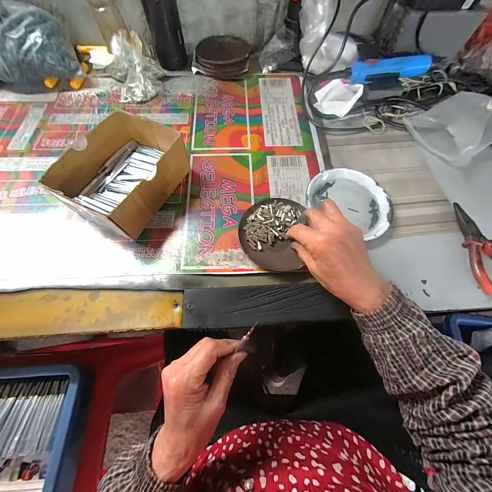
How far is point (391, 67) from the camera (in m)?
0.40
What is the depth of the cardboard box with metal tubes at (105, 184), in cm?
31.9
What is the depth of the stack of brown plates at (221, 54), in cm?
47.7
